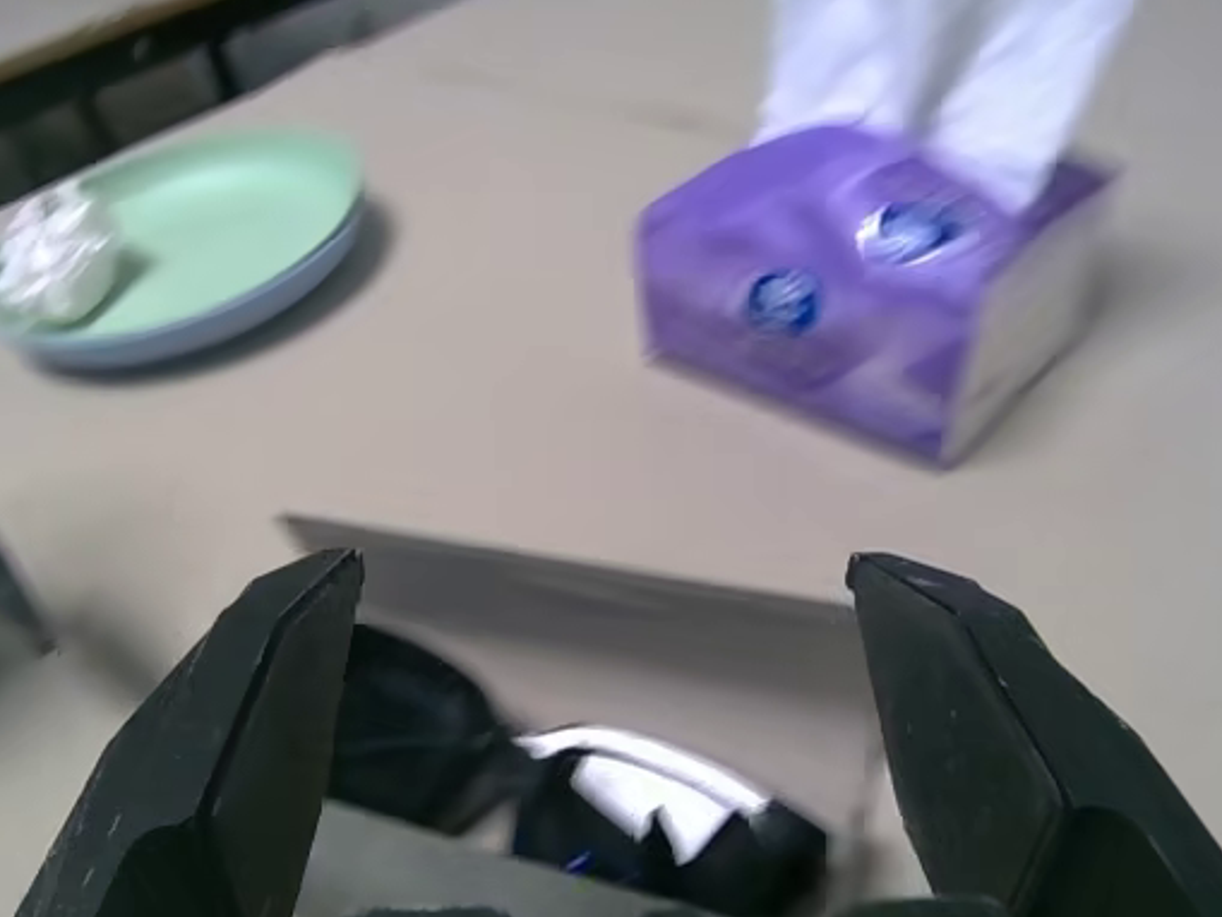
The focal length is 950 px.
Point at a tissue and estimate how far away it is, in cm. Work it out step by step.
Location: (56, 255)
Endpoints: (3, 238), (116, 273)
Size in the image = sqrt((116 - 3)^2 + (273 - 238)^2) = 118 px
Actual size ≈ 5.5 cm
Depth = focal length * actual size / size in the image = 950 * 5.5 / 118 = 44.3 cm
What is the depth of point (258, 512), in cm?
33.3
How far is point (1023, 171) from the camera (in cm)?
27.1
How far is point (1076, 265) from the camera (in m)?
0.304
